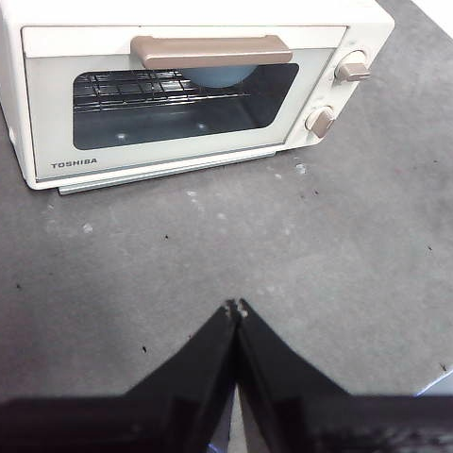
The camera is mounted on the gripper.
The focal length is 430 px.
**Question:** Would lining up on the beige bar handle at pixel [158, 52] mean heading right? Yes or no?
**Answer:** No.

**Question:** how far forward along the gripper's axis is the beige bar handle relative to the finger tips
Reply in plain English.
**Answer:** 9.2 inches in the pointing direction.

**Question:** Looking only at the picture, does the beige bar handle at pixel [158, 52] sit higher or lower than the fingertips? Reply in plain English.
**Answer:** The beige bar handle at pixel [158, 52] is higher in the picture.

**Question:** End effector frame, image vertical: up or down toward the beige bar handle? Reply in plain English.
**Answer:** Up, in the camera frame.

